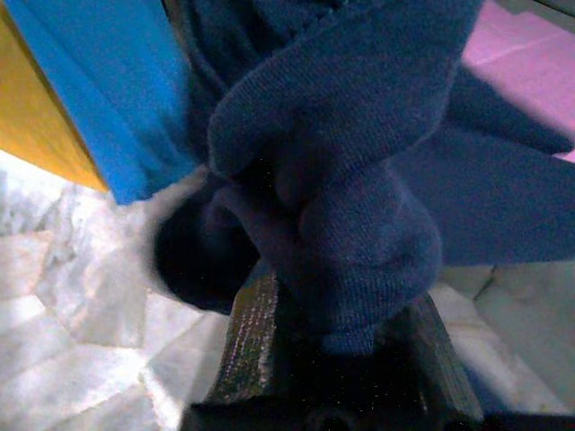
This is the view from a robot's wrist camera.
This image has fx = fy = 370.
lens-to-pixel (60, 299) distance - 90.4 cm.
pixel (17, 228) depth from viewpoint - 105.3 cm.
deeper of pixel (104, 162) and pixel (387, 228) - Pixel (104, 162).
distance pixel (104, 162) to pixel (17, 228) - 52.6 cm.
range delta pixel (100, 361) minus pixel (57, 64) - 20.4 cm.
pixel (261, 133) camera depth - 6.0 cm.
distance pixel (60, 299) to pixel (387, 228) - 105.3 cm.
